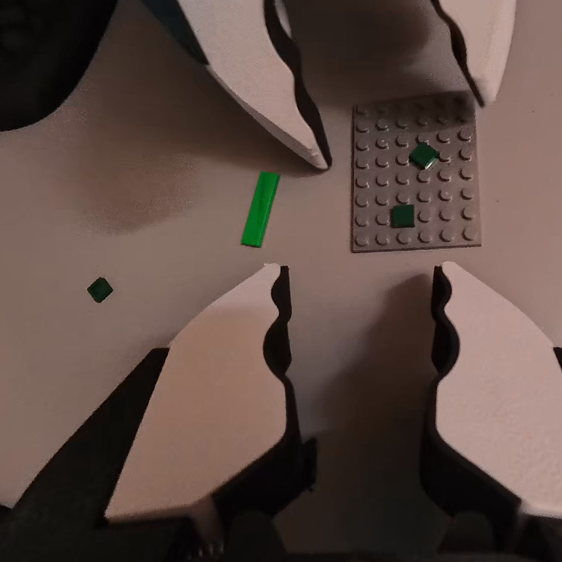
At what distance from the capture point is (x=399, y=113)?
168 mm

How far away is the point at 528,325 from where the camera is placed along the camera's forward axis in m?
0.089

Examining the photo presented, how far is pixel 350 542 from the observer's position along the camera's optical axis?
139mm

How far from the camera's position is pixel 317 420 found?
153 mm

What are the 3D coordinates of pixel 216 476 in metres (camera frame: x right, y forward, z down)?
(-0.009, 0.068, 0.031)

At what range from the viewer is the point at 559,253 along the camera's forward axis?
0.437 feet

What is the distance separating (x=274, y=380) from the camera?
84 mm

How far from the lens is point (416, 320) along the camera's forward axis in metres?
0.147

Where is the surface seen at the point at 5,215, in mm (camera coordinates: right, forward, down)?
(-126, 234, -30)

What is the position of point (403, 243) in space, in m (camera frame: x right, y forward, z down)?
(0.048, 0.153, -0.014)

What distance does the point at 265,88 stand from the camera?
0.140m

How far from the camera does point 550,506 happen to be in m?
0.054
